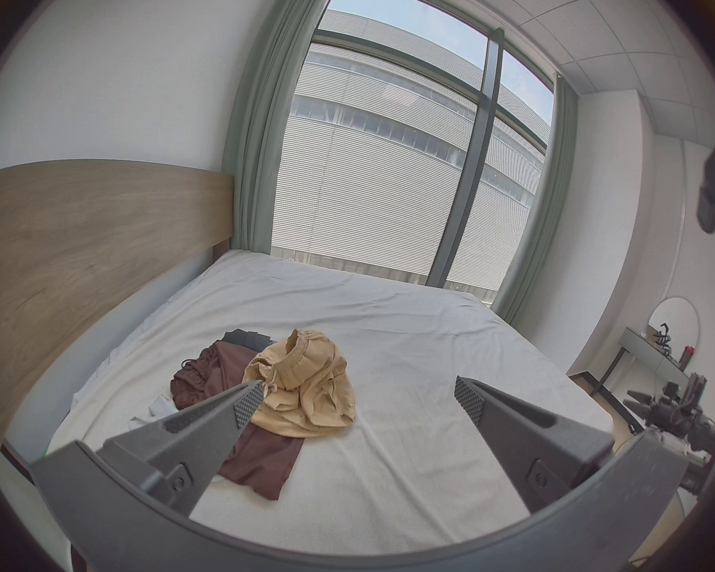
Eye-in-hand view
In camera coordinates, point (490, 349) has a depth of 0.895 metres.
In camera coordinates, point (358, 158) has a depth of 1.281 metres.
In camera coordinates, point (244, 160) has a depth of 1.015 metres.
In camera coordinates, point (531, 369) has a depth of 0.789 metres.
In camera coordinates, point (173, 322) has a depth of 0.512 metres.
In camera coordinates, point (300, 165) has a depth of 1.237 metres.
